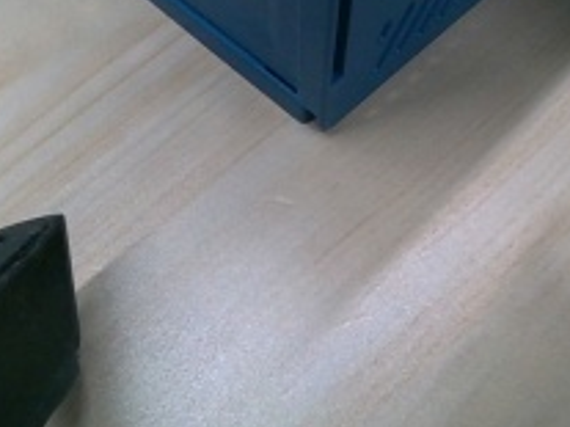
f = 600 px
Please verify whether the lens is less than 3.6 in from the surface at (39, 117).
No
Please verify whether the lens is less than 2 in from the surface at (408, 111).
No
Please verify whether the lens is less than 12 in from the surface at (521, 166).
Yes
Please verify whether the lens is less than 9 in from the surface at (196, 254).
Yes
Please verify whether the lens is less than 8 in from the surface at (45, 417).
Yes
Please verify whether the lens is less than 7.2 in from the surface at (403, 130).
Yes
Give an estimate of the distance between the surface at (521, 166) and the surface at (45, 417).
About 3.7 in
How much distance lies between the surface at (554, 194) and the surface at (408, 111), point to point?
About 1.3 in
